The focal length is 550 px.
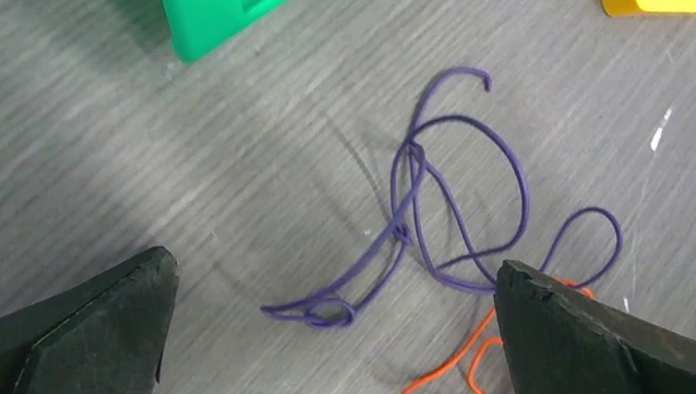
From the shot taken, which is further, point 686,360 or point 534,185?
point 534,185

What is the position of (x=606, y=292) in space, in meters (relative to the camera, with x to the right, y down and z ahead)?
(0.125, 0.046, 0.263)

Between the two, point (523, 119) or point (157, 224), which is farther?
point (523, 119)

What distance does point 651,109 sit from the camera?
0.882 feet

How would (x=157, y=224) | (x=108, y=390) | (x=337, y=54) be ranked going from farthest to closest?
(x=337, y=54) → (x=157, y=224) → (x=108, y=390)

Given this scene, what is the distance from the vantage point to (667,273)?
291 millimetres

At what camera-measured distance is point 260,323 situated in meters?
0.169

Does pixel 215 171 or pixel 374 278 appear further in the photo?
pixel 374 278

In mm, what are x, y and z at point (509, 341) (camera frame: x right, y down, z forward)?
(39, 35, 133)

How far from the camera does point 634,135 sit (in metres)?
0.263

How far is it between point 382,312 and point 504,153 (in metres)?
0.081

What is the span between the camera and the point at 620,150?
259 millimetres

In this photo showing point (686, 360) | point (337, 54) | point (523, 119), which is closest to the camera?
point (686, 360)

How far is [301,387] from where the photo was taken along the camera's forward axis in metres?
0.179

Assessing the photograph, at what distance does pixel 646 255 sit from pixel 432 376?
14.4 cm

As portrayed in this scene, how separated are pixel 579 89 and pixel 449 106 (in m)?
0.076

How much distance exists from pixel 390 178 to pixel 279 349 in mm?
68

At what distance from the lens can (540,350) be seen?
113 millimetres

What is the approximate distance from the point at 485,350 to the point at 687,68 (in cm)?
18.6

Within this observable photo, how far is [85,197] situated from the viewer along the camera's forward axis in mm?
140

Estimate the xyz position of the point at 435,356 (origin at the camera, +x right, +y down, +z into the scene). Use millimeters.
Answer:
(33, 61, 209)

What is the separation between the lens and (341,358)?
0.186 metres

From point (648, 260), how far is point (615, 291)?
0.029 metres
